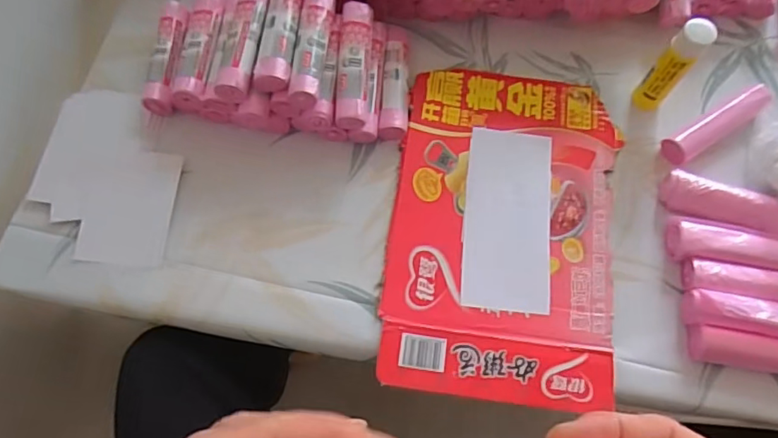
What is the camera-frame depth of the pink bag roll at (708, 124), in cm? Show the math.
Opposite edges: (664, 158), (771, 94)
Actual size across the view ~ 12.3 cm
Size in pixels = sqrt((771 - 664)**2 + (158 - 94)**2) = 125 px
Focal length ~ 540 px
Distance from the camera = focal length * actual size / size in pixels = 540 * 12.3 / 125 = 53.1 cm
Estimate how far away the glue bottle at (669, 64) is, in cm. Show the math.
Opposite edges: (710, 20), (635, 107)
Actual size across the view ~ 10.8 cm
Size in pixels = sqrt((710 - 635)**2 + (107 - 20)**2) = 115 px
Distance from the camera = focal length * actual size / size in pixels = 540 * 10.8 / 115 = 50.7 cm
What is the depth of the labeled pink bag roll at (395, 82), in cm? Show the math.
Opposite edges: (400, 27), (391, 140)
Actual size across the view ~ 11.2 cm
Size in pixels = sqrt((400 - 391)**2 + (140 - 27)**2) = 113 px
Distance from the camera = focal length * actual size / size in pixels = 540 * 11.2 / 113 = 53.5 cm
